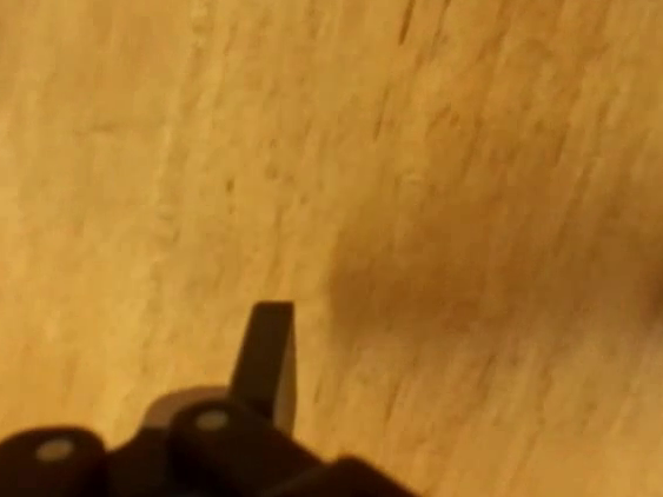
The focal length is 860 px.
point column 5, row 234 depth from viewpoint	18 cm
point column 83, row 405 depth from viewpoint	19 cm
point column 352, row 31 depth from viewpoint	16 cm
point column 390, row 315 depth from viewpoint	18 cm
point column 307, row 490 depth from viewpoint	9 cm
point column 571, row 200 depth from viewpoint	17 cm
